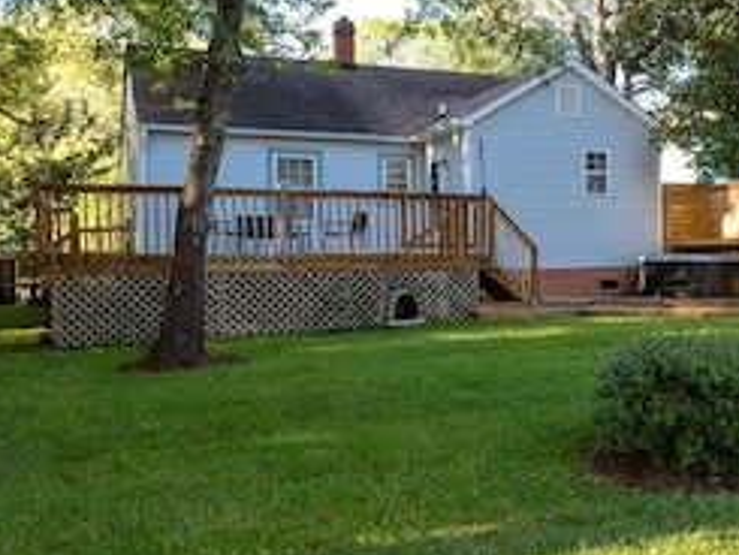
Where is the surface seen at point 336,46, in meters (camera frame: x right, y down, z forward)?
(-0.62, -5.46, 21.84)

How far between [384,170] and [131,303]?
773 centimetres

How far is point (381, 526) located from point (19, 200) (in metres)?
28.0

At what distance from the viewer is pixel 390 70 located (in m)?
22.7

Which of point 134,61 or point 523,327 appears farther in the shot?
point 523,327

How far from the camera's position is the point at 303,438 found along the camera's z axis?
6161mm

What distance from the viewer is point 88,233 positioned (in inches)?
545

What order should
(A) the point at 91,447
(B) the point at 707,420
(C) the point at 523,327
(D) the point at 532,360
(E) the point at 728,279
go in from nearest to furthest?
(B) the point at 707,420 < (A) the point at 91,447 < (D) the point at 532,360 < (C) the point at 523,327 < (E) the point at 728,279

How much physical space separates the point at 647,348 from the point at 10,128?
26612 millimetres

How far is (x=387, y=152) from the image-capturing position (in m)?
19.8

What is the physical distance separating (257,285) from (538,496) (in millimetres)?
9643

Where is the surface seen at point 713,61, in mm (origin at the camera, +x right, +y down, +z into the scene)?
(6069, -3809, 15096)

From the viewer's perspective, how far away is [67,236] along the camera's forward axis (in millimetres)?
13435

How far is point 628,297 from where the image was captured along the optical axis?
1801 centimetres

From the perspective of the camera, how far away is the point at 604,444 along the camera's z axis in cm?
522

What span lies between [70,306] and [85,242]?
6.76 feet

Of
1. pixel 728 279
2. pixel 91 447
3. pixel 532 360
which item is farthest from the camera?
pixel 728 279

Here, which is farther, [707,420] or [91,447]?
[91,447]

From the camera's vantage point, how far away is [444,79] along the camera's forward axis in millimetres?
22966

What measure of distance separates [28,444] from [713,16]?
1262 cm

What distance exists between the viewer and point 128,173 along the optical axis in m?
21.1

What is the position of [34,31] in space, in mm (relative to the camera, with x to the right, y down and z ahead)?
(-5194, -3992, 15897)
